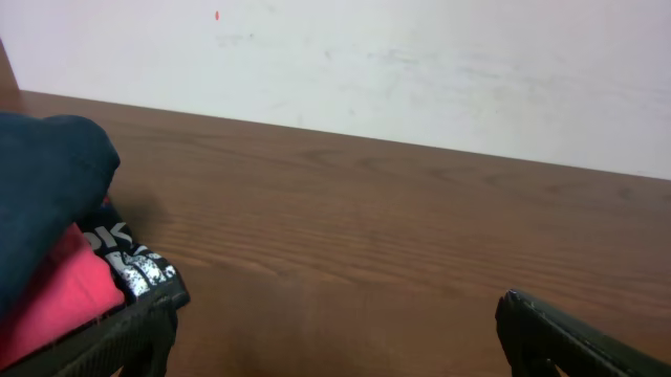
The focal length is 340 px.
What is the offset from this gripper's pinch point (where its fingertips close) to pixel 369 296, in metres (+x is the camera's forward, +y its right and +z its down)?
(0.216, 0.029, 0.065)

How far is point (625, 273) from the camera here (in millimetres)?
391

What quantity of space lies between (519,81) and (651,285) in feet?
1.095

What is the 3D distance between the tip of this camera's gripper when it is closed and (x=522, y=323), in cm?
4.8

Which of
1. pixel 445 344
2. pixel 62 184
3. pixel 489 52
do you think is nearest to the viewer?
pixel 62 184

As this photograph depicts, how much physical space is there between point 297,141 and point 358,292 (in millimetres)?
319

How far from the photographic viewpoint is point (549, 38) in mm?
511

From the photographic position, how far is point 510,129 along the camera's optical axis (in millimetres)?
588

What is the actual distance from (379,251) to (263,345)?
0.155 metres

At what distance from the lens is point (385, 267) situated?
1.134 ft

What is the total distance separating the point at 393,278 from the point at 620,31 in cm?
51.5

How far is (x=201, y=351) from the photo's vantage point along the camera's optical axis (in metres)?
0.245

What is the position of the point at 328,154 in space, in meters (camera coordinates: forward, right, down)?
(0.540, -0.015, -0.055)

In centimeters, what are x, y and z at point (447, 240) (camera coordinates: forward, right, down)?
(39.7, 12.7, 5.9)

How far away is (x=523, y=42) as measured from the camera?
0.516m

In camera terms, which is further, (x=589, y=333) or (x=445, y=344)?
(x=445, y=344)

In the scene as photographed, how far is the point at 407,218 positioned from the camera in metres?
0.425

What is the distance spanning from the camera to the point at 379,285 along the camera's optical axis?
1.062ft

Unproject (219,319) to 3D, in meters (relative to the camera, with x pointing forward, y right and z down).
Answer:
(0.269, -0.094, 0.104)

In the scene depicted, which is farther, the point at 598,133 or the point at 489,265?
the point at 598,133

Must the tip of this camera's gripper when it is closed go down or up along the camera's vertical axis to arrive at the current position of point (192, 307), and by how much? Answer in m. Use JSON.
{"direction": "down", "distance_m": 0.062}

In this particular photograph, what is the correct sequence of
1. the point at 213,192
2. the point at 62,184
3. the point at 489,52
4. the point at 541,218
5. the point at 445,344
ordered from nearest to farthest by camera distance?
the point at 62,184, the point at 445,344, the point at 213,192, the point at 541,218, the point at 489,52

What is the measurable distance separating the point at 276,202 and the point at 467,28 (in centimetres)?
38.5

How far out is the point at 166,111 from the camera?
0.598m

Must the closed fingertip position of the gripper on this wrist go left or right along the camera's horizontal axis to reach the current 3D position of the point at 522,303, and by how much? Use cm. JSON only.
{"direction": "right", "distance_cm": 4.7}

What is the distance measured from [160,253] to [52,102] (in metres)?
0.452
